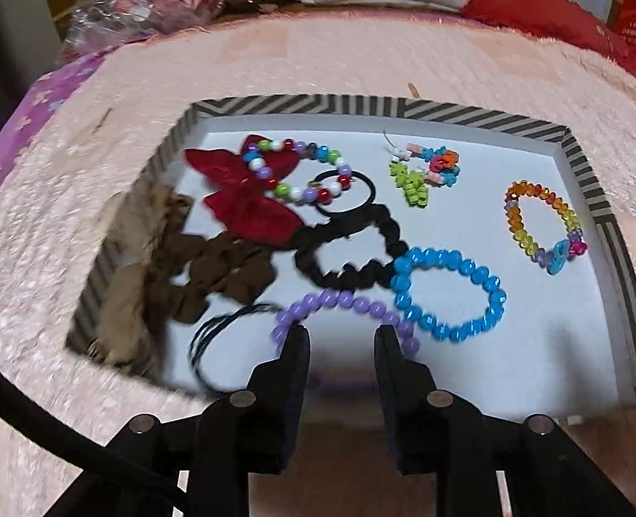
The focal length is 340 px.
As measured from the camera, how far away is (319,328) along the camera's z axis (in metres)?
0.18

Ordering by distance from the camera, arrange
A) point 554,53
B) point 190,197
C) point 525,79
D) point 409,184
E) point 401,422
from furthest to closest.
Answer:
point 554,53
point 525,79
point 190,197
point 409,184
point 401,422

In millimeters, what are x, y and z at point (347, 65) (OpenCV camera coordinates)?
(32, -226, 348)

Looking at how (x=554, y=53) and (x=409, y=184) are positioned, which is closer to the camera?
(x=409, y=184)

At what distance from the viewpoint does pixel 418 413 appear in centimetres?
7.4

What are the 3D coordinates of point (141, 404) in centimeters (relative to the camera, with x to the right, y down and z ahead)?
(-10.4, 8.4, 16.3)

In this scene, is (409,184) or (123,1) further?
(123,1)

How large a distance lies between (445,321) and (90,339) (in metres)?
0.21

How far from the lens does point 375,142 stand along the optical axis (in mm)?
255

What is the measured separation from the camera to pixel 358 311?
18.0 centimetres

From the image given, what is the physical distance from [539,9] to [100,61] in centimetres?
90.9

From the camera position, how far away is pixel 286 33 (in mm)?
427

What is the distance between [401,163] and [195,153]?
0.495 feet

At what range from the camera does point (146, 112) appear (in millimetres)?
337

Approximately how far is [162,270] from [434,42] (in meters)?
0.44

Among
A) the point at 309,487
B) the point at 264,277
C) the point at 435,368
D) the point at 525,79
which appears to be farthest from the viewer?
the point at 525,79

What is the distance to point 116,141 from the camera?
0.31 metres

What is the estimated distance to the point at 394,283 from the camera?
179 millimetres

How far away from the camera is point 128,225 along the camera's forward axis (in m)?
0.19

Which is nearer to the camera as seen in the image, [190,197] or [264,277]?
[264,277]

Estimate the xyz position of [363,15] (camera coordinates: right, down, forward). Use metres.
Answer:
(0.068, -0.409, 0.454)

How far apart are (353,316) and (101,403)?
0.17 metres

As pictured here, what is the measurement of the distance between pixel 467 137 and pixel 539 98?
6.62 inches
